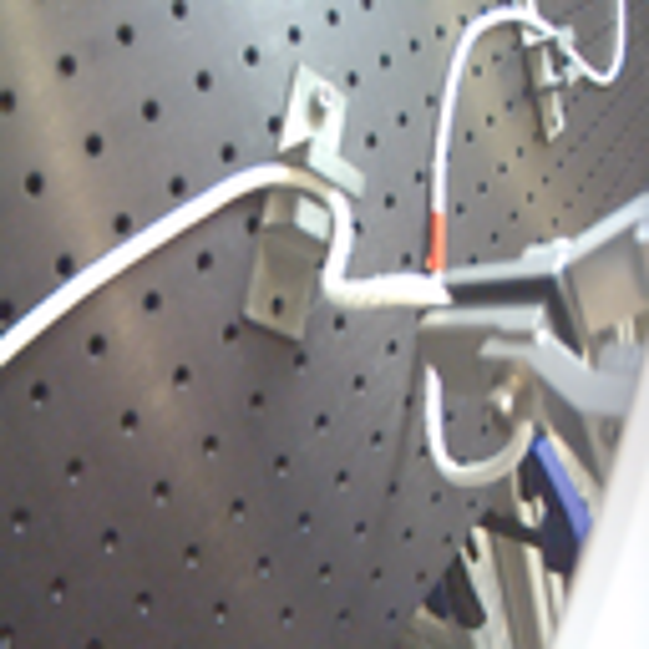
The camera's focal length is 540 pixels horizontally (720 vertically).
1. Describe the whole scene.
White cables run across a dark board covered in rows of small holes. Metal brackets are fixed to the board, with a cable routed through the nearest one. Metal gripper parts on the right are close to the cable, and a blurry white shape fills the lower right corner.
2. Measure the fixture at column 545, row 83 to the surface at column 144, row 93, straight line. Use cm. Roughly is fine.
28 cm
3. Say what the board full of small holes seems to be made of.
It seems to be made of dark metal.
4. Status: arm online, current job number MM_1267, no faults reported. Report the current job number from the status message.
The current job number is MM_1267.
5. What depth does the camera see the fixture at column 545, row 83 at, in cm? Roughly is fine.
35 cm
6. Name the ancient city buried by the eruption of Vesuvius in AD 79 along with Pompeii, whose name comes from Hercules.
Herculaneum
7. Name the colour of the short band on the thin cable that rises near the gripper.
Orange-red
8. Estimate the distance that separates the surface at column 210, row 332 and the surface at column 98, row 174. Use cm. Roughly is fine.
6 cm
